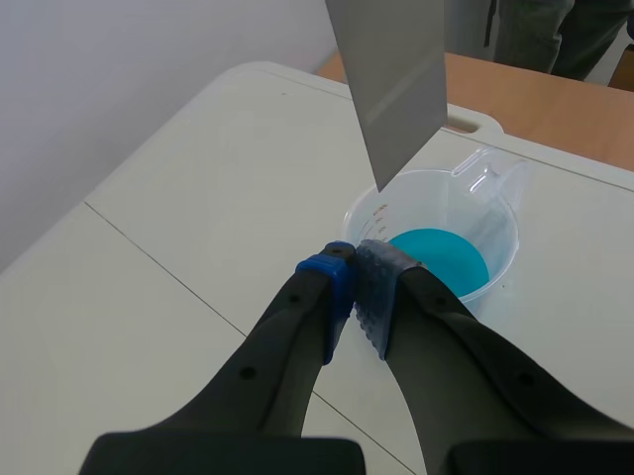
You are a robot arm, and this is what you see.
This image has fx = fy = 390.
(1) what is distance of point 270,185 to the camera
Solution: It's 37.5 centimetres away.
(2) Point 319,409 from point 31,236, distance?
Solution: Roughly 50.1 centimetres.
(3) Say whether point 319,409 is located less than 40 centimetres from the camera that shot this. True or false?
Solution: True.
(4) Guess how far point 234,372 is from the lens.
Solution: Roughly 6.2 centimetres.
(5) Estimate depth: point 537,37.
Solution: Somewhere near 105.4 centimetres.
